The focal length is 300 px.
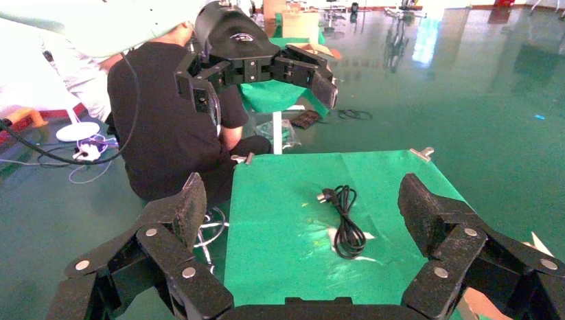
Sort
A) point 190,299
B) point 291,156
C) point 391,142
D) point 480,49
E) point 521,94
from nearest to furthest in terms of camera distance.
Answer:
point 190,299 → point 291,156 → point 391,142 → point 521,94 → point 480,49

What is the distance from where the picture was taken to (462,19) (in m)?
3.72

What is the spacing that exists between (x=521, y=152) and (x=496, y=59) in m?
1.58

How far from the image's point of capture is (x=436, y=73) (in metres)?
2.54

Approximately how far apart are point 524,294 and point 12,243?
1.53m

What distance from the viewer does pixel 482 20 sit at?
364.1 centimetres

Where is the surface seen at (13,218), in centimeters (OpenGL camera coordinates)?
(-112.1, -24.5, -122.8)

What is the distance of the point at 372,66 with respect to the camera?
263.1 cm

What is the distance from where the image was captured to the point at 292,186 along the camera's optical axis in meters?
0.79

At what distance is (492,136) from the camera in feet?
5.61

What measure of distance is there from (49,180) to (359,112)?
1745 mm

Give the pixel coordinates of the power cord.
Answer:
(347,224)

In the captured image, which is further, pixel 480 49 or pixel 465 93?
pixel 480 49

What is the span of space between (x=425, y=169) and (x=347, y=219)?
0.32 metres

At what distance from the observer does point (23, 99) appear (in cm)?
187.6

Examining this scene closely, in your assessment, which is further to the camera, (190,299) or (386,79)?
(386,79)

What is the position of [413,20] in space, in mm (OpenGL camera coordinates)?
(1600, 1696, -3648)

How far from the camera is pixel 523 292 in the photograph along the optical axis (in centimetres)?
8.5
